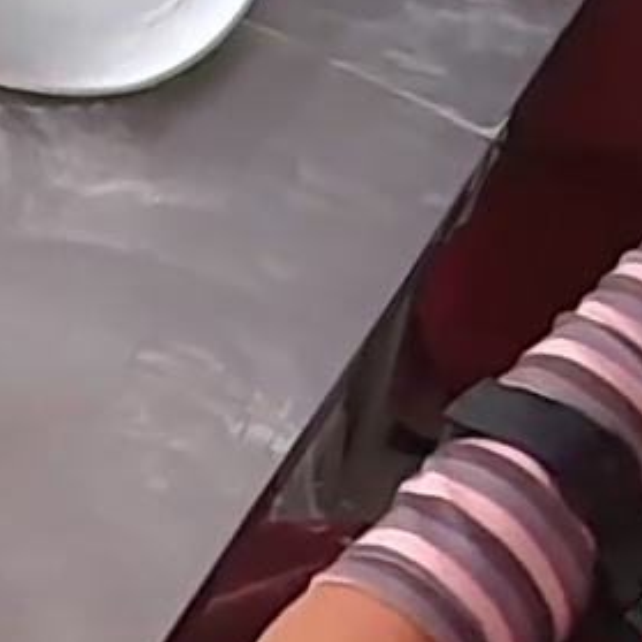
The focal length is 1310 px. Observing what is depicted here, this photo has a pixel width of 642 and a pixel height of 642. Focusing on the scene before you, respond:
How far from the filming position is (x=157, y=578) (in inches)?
18.89

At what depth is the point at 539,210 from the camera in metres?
0.833

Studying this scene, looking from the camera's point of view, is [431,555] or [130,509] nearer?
[431,555]

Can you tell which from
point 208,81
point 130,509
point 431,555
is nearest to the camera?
point 431,555

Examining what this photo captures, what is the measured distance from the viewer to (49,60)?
571mm

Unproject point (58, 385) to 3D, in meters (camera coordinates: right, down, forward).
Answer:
(-0.100, 0.025, 0.501)

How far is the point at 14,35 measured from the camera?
573 mm

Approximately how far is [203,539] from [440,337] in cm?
51.4

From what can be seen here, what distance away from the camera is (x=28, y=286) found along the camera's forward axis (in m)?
0.531

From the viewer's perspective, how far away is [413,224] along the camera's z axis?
0.573 meters

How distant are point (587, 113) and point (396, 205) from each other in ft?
0.742

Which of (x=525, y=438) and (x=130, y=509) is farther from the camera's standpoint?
(x=130, y=509)

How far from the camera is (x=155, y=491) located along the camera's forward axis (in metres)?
0.489

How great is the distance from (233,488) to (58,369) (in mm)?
82

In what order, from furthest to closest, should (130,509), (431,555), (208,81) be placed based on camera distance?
(208,81), (130,509), (431,555)

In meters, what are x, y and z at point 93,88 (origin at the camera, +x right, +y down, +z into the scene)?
(-0.102, -0.104, 0.577)

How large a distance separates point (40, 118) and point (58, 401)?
5.78 inches

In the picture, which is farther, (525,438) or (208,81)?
(208,81)

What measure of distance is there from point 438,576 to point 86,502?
15.6cm

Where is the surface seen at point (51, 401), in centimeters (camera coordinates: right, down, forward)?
(-10.2, 3.0, 49.6)

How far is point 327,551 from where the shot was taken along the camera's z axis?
597 mm

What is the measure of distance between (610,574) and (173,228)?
23.9 centimetres

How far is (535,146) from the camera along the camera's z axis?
77.8cm
